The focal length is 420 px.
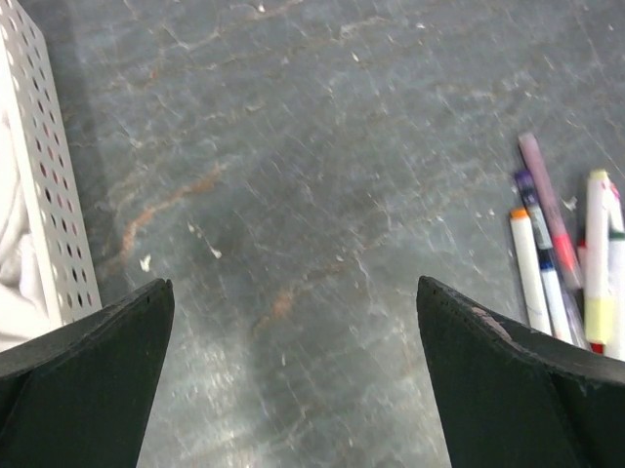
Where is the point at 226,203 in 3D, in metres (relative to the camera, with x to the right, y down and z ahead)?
(-0.060, -0.021, 0.292)

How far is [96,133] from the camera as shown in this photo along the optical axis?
0.939 feet

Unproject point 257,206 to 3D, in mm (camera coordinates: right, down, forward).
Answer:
(-39, -19, 294)

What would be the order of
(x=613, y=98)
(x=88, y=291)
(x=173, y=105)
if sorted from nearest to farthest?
(x=88, y=291)
(x=173, y=105)
(x=613, y=98)

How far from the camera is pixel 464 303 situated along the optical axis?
113mm

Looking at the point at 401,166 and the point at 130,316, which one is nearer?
the point at 130,316

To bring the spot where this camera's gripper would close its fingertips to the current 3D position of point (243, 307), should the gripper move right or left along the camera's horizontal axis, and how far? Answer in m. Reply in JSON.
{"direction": "left", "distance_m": 0.040}

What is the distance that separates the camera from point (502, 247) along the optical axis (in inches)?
12.35

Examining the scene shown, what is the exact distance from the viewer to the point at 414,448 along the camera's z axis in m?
0.288

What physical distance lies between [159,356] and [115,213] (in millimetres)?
181

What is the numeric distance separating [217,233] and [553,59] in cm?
29.6

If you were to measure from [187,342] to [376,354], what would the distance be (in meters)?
0.129

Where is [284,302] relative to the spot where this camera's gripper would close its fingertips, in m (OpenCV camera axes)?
(-0.012, 0.028, 0.140)

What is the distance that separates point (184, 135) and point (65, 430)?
0.803 feet

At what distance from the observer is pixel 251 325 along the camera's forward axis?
28.4 cm

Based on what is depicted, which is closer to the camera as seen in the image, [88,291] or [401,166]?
[88,291]

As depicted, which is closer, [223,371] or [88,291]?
[88,291]

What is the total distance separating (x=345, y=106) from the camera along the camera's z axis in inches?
12.27

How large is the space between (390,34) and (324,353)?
242 millimetres

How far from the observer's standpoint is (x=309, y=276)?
0.293 m

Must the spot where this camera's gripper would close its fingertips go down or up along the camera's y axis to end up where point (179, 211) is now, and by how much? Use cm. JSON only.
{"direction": "up", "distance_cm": 3.5}

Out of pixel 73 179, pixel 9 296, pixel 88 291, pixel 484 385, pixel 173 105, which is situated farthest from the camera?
pixel 173 105

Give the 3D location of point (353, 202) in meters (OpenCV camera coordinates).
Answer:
(0.029, -0.023, 0.303)

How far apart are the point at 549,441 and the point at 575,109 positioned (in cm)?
33.9

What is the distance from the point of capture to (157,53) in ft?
0.979

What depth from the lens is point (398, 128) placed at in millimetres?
315

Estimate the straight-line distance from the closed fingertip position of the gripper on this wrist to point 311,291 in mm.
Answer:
145
